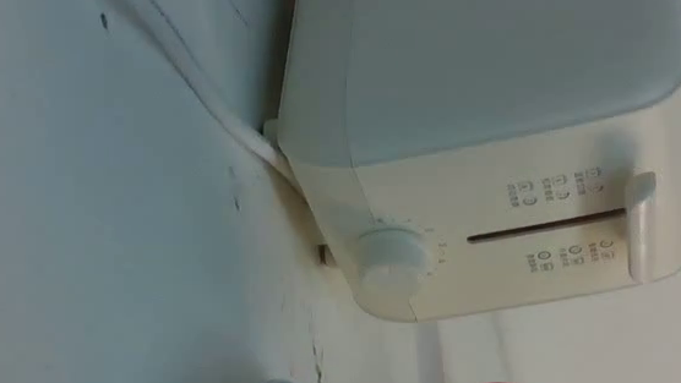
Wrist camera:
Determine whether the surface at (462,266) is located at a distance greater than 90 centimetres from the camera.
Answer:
No
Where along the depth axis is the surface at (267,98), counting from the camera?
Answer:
Around 45.0 centimetres
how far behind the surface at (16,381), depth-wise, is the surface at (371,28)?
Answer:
Around 17.7 centimetres
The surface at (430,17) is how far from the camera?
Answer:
Around 42.2 centimetres
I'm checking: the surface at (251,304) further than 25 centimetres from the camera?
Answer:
Yes
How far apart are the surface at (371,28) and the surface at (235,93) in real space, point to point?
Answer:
Around 5.9 centimetres
